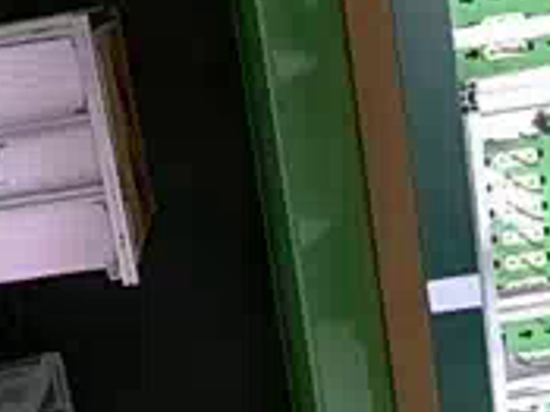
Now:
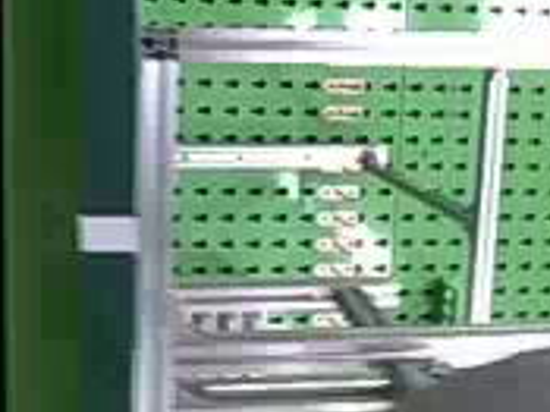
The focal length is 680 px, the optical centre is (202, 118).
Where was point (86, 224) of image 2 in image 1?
[430, 288]
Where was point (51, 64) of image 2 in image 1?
[320, 122]
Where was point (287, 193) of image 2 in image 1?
hidden
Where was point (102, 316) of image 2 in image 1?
[458, 370]
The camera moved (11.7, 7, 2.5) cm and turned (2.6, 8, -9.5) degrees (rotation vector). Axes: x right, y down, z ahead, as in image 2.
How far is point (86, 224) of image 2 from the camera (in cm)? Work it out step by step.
In image 1: (430, 288)
Lens distortion: small
Without the rotation = (430, 288) rotated by (-2.6, -8, 9.5) degrees = (299, 342)
Parallax in x = 299 - 86 = 213 px
Pixels from centre = 299 - 202 = 97 px
Depth = (focal length * move right - pixels from centre * move ahead) / parallax = (680 * 11.7 - 97 * 2.5) / 213 = (7956 - 242.5) / 213 = 7713.5 / 213 = 36.2 cm
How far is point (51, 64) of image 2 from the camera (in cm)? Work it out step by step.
In image 1: (320, 122)
Lens distortion: small
Without the rotation = (320, 122) rotated by (-2.6, -8, 9.5) degrees = (220, 164)
Parallax in x = 220 - 51 = 169 px
Pixels from centre = 220 - 202 = 18 px
Depth = (focal length * move right - pixels from centre * move ahead) / parallax = (680 * 11.7 - 18 * 2.5) / 169 = (7956 - 45) / 169 = 7911 / 169 = 46.8 cm
